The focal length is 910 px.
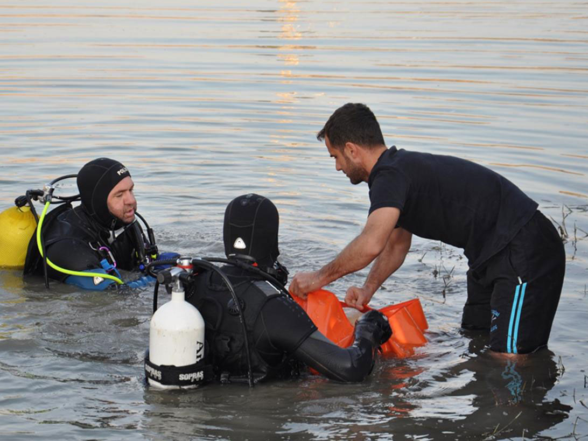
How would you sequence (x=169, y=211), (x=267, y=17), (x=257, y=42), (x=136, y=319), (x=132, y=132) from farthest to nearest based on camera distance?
(x=267, y=17) > (x=257, y=42) > (x=132, y=132) > (x=169, y=211) > (x=136, y=319)

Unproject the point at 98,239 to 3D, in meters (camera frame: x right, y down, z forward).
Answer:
(-1.51, 0.15, 7.04)

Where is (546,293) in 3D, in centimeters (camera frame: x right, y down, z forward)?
(150, 43, 550)

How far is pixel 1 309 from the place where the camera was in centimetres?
657

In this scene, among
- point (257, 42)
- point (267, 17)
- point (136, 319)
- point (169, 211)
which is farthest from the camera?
point (267, 17)

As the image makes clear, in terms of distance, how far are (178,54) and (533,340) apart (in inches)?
558

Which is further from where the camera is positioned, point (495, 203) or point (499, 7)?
point (499, 7)

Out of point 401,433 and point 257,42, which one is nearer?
point 401,433

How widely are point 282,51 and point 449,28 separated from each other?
18.0 ft

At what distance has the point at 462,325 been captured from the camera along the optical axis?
637cm

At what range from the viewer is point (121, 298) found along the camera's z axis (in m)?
6.88

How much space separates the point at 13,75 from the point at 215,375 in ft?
41.5

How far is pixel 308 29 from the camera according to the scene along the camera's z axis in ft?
73.3

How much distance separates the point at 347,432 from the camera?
4.75 meters

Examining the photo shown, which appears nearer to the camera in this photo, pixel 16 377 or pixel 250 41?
pixel 16 377

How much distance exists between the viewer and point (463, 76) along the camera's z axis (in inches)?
657

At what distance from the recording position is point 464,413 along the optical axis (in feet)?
16.5

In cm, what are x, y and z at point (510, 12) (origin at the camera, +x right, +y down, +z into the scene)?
(593, -572, 2527)

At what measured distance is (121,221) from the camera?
699 centimetres

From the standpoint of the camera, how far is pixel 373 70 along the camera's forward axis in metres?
17.1

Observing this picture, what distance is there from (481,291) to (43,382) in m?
2.84

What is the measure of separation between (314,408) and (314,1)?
82.7ft

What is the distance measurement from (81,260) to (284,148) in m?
5.46
